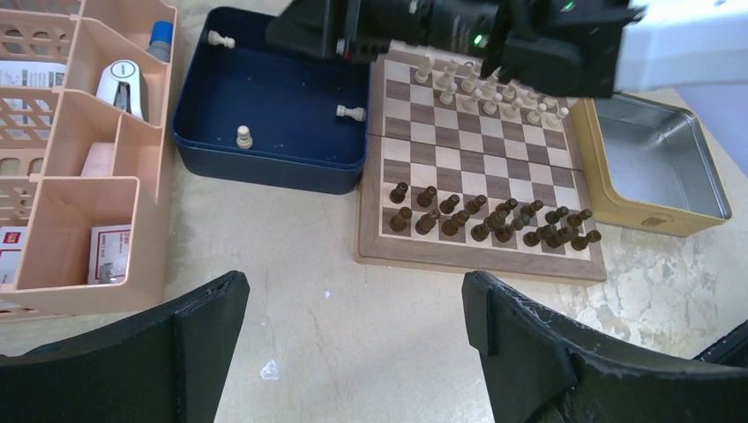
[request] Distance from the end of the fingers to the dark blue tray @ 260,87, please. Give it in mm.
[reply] 374 mm.
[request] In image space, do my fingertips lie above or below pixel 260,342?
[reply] Above.
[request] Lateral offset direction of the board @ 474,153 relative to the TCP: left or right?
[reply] Right.
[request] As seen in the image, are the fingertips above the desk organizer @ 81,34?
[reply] No.
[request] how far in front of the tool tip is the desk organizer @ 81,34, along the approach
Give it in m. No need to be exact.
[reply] 0.25 m.
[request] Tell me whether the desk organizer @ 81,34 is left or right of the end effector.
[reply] Left.
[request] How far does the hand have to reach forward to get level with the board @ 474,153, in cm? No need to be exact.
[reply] 28 cm.
